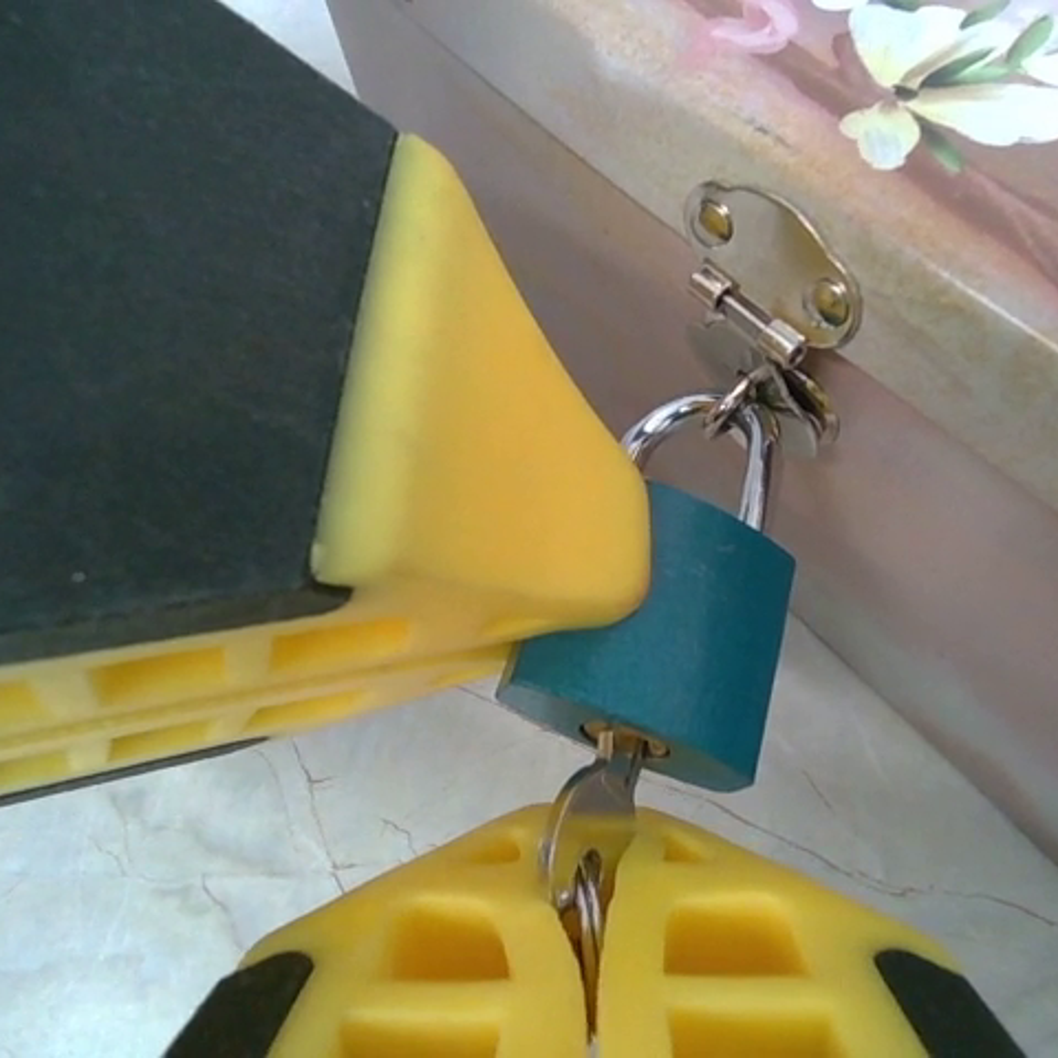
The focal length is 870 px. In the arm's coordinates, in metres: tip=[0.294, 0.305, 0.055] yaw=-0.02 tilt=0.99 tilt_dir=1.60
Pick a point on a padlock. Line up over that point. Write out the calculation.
Padlock: at (677, 673)
Spot straight below the gripper: (589, 858)
Gap right in the picture ≈ 0.010 m
Gap up in the picture ≈ 0.011 m
Picture right, in the arm's axes = (cos(yaw), sin(yaw)) = (cos(-0.02), sin(-0.02)) = (1.000, -0.020)
Picture up, in the arm's axes = (-sin(yaw), cos(yaw)) = (0.020, 1.000)
Move = gap right × picture right + gap up × picture up = 0.010 × (1.000, -0.020) + 0.011 × (0.020, 1.000) = (0.010, 0.011) m
New position = tip + move = (0.294, 0.305) + (0.010, 0.011) = (0.304, 0.316) m
Length of the move = √(0.010² + 0.011²) = 0.015 m
Lined up to begin with (within 0.02 m)? 0.015 < 0.02, so yes
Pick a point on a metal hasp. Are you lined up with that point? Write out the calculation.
Metal hasp: at (779, 296)
Spot straight below the gripper: (589, 858)
Gap right in the picture ≈ 0.023 m
Gap up in the picture ≈ 0.052 m
Picture right, in the arm's axes = (cos(yaw), sin(yaw)) = (cos(-0.02), sin(-0.02)) = (1.000, -0.020)
Picture up, in the arm's axes = (-sin(yaw), cos(yaw)) = (0.020, 1.000)
Move = gap right × picture right + gap up × picture up = 0.023 × (1.000, -0.020) + 0.052 × (0.020, 1.000) = (0.024, 0.052) m
New position = tip + move = (0.294, 0.305) + (0.024, 0.052) = (0.318, 0.357) m
Length of the move = √(0.024² + 0.052²) = 0.057 m
Lined up (within 0.02 m)? 0.057 ≥ 0.02, so no
